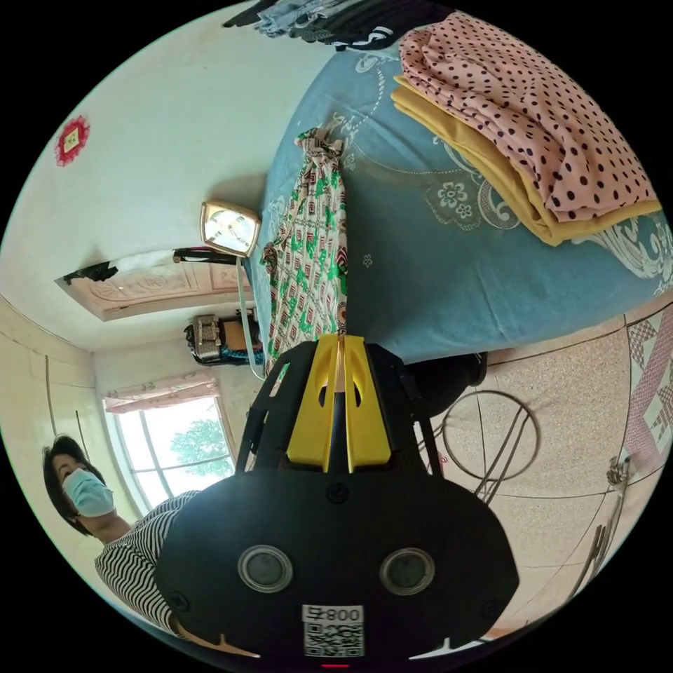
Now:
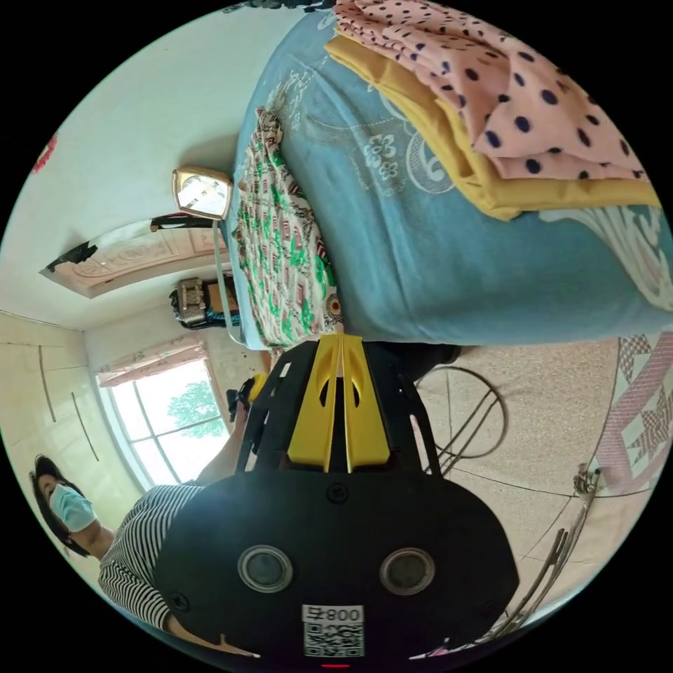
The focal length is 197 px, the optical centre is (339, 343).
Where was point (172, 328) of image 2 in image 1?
[184, 362]
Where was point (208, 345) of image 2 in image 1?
[220, 382]
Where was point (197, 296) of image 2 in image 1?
[213, 332]
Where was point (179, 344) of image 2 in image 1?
[191, 379]
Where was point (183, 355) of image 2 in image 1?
[194, 390]
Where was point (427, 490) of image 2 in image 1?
on the gripper
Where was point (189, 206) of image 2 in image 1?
[213, 240]
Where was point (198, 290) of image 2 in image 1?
[214, 327]
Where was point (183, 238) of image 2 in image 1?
[203, 273]
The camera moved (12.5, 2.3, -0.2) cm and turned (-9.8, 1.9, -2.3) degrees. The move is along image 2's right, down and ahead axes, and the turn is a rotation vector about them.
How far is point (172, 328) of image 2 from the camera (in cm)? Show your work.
In image 1: (184, 362)
Lens distortion: too large to triangulate
Estimated depth ≈ 219.1 cm
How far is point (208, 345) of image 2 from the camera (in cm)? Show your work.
In image 1: (220, 382)
Lens distortion: too large to triangulate
Estimated depth ≈ 251.0 cm
